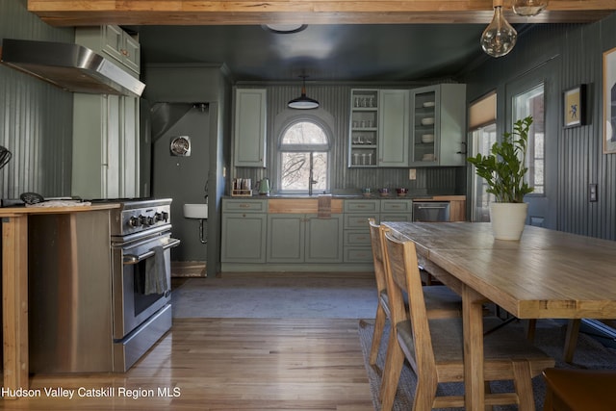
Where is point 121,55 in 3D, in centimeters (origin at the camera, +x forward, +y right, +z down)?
(332, -161, -130)

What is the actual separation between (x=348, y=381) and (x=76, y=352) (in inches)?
58.1

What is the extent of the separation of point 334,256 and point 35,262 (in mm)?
3422

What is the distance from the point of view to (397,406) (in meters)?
1.75

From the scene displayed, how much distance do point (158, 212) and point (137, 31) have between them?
7.03 feet

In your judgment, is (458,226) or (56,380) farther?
(458,226)

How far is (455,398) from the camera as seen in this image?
128cm

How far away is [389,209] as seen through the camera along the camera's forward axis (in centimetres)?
493

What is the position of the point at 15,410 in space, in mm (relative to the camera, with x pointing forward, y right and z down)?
(1759, -1338, 939)

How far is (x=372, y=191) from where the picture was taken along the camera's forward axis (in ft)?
18.1

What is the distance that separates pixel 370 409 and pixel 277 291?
231cm

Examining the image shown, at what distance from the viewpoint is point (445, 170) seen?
5457 millimetres

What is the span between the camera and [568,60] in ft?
10.2

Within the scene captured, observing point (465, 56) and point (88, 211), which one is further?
point (465, 56)

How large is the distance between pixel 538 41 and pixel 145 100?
4183 mm

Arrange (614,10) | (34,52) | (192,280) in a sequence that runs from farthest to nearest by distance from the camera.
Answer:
(192,280) > (614,10) > (34,52)

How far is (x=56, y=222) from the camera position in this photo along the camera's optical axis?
6.75 ft

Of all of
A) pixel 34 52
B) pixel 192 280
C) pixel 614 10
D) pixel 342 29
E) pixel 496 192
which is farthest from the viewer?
pixel 192 280

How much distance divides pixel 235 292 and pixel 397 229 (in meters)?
2.20

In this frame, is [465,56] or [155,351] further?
[465,56]

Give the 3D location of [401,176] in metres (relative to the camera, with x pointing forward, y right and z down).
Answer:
(5.52, 1.35, -0.42)

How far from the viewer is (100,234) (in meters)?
2.09

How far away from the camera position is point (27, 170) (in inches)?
100
